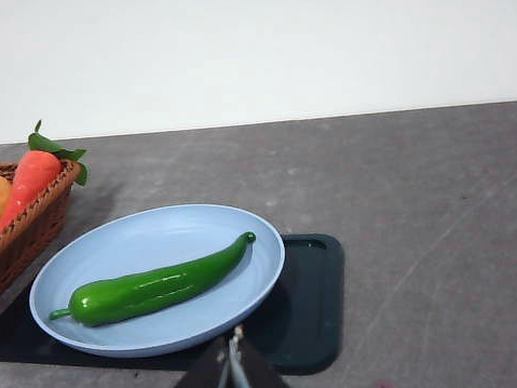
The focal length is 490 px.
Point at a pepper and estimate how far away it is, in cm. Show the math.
Position in the image: (111, 300)
Edge pixels: (52, 319), (240, 258)
Size in pixels = √((240 - 52)² + (319 - 258)²) = 198 px
Physical size ≈ 15.1 cm
Distance from the camera = focal length × physical size / size in pixels = 490 × 15.1 / 198 = 37.4 cm
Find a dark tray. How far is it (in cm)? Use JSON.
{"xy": [294, 329], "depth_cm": 33.7}
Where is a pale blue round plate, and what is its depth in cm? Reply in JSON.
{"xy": [167, 236], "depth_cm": 45.7}
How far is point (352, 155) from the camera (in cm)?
58.8
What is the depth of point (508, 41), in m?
0.637
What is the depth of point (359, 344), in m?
0.322
